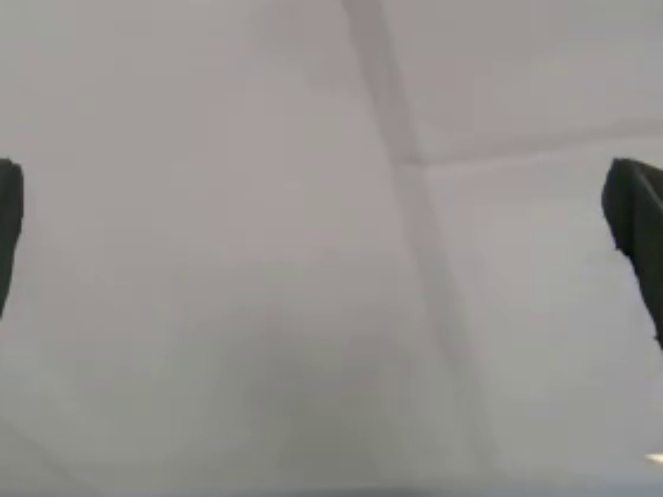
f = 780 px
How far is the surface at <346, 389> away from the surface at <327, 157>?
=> Around 23.0 centimeters
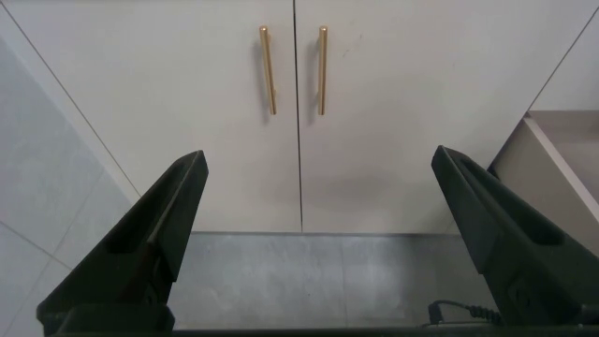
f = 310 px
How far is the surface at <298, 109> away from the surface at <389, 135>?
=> Around 18.2 centimeters
